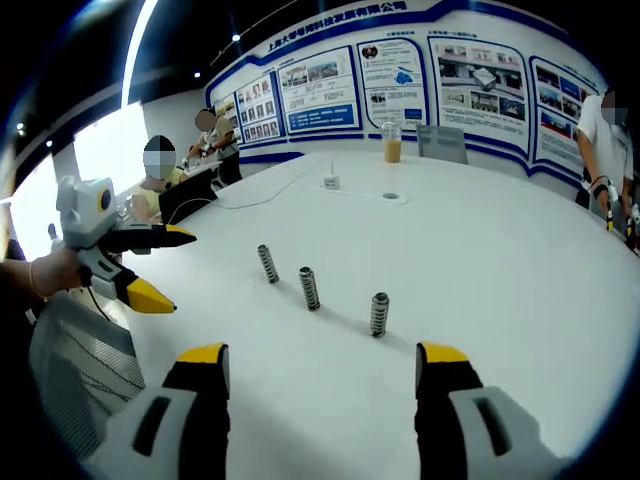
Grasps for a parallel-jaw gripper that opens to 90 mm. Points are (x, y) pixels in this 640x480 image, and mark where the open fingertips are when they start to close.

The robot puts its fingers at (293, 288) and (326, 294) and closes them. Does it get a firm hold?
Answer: Yes

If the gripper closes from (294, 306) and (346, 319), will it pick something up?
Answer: No

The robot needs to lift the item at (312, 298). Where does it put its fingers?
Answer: [[287, 294], [333, 285]]

